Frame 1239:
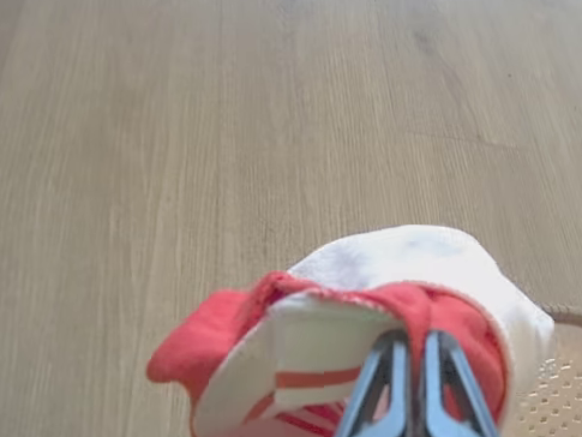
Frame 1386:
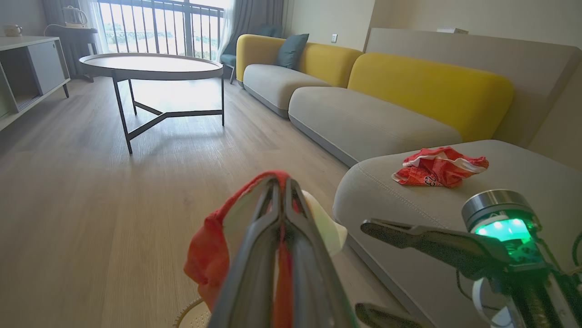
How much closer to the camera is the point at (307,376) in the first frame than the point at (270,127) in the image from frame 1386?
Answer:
171.6 centimetres
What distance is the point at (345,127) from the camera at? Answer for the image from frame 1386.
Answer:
~131.8 centimetres
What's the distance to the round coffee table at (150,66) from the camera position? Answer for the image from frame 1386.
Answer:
~115.4 centimetres
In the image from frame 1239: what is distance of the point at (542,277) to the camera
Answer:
~57.2 centimetres
